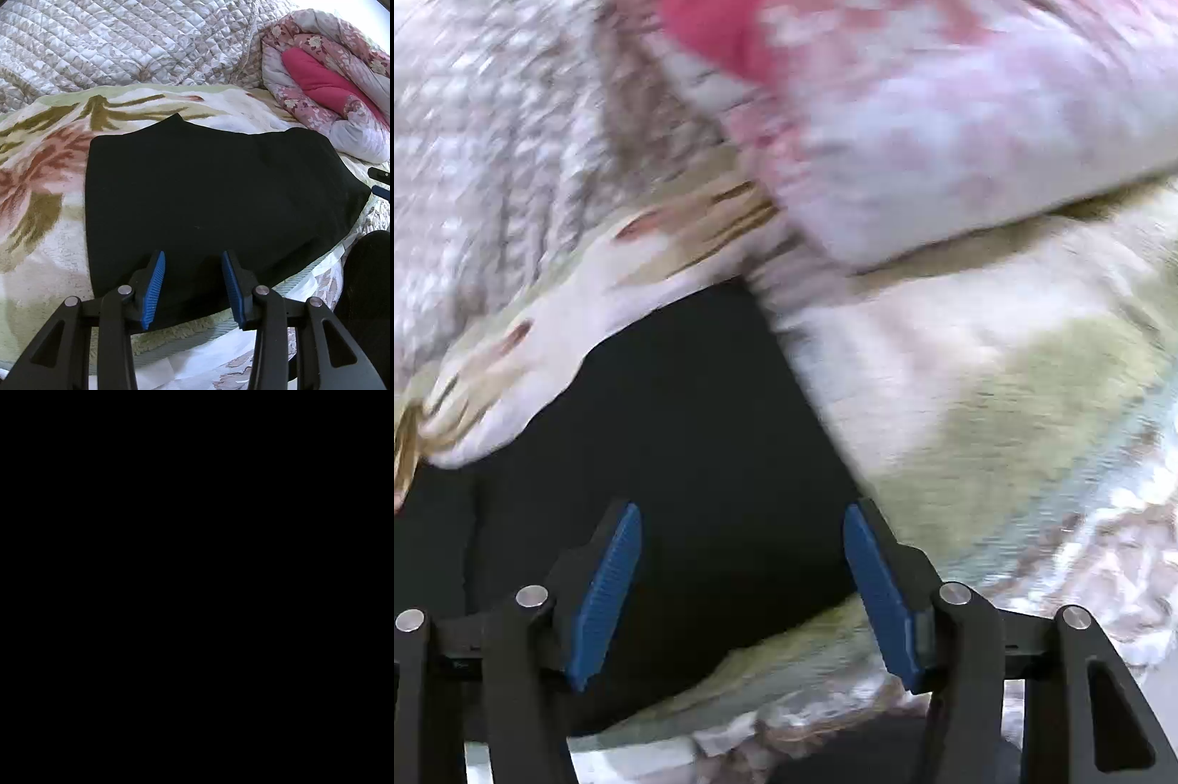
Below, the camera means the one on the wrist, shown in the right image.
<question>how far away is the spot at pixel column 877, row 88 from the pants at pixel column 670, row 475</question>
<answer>approx. 172 mm</answer>
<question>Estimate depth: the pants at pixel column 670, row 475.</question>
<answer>approx. 173 mm</answer>
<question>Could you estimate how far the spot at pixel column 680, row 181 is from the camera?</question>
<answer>approx. 433 mm</answer>
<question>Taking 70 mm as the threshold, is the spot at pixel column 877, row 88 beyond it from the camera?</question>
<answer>yes</answer>
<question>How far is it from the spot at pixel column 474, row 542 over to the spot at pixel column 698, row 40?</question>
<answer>approx. 408 mm</answer>
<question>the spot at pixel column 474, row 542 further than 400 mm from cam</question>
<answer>no</answer>
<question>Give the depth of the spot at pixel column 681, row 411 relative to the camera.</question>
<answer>approx. 188 mm</answer>
